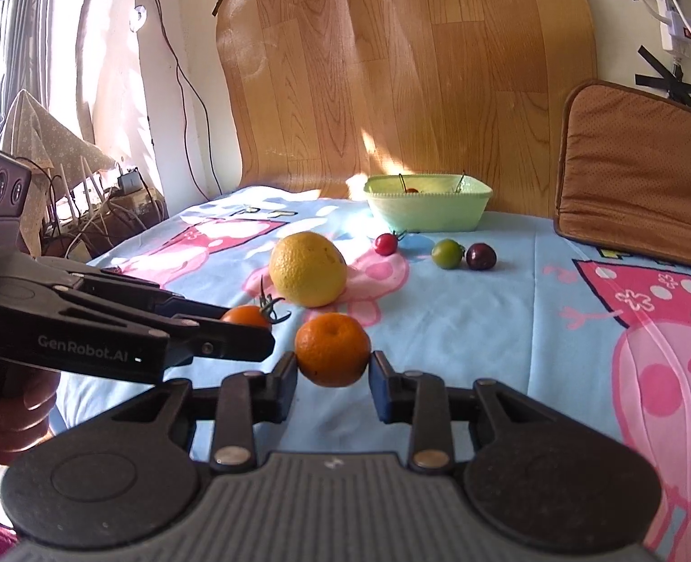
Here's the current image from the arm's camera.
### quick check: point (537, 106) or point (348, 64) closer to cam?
point (537, 106)

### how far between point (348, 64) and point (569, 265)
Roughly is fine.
roughly 50 centimeters

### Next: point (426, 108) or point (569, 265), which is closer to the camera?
point (569, 265)

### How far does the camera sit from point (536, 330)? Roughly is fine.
roughly 22 centimeters

